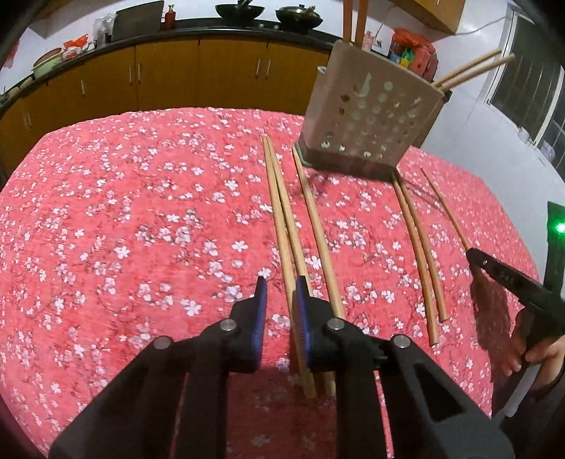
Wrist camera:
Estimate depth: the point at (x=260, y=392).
About 9.8 cm from the camera.
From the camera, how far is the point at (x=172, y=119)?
25.1 cm, roughly.
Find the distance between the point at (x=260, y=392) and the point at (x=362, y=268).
Estimated: 12.1 cm.
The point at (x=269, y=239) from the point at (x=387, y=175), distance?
It comes to 19.3 cm.
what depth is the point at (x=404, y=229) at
Approximately 20.9 cm.
